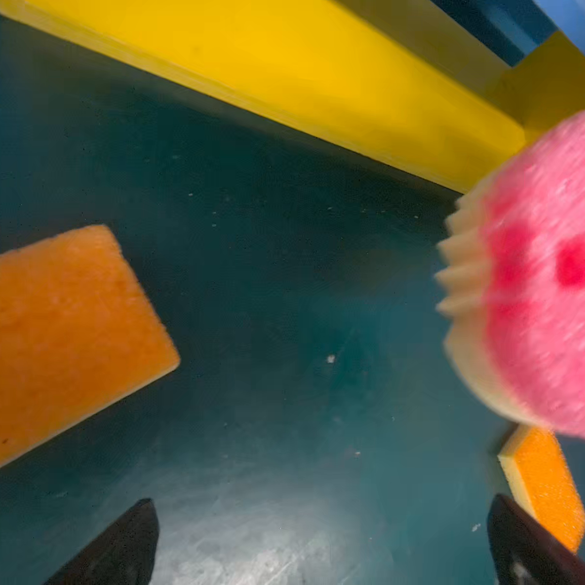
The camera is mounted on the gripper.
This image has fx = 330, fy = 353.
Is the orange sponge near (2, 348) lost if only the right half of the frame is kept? Yes.
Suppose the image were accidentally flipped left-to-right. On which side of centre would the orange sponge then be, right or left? Right.
